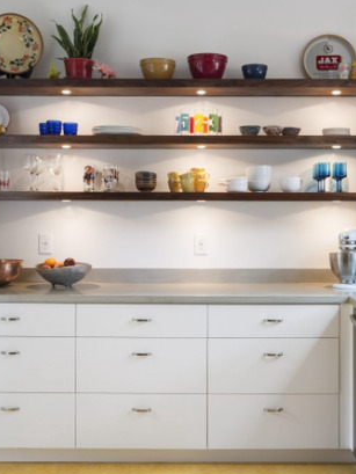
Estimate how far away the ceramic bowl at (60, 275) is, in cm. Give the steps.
Opposite edges: (36, 271), (91, 268)
Physical size ≈ 28.6 cm
Size in the image = sqrt((91 - 36)^2 + (271 - 268)^2) = 55 px
Focal length ≈ 730 px
Distance from the camera = focal length * physical size / size in the image = 730 * 28.6 / 55 = 379.6 cm
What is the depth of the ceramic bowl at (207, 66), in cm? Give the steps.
Opposite edges: (187, 62), (227, 62)
Physical size ≈ 21.2 cm
Size in the image = 227 - 187 = 40 px
Distance from the camera = focal length * physical size / size in the image = 730 * 21.2 / 40 = 386.9 cm
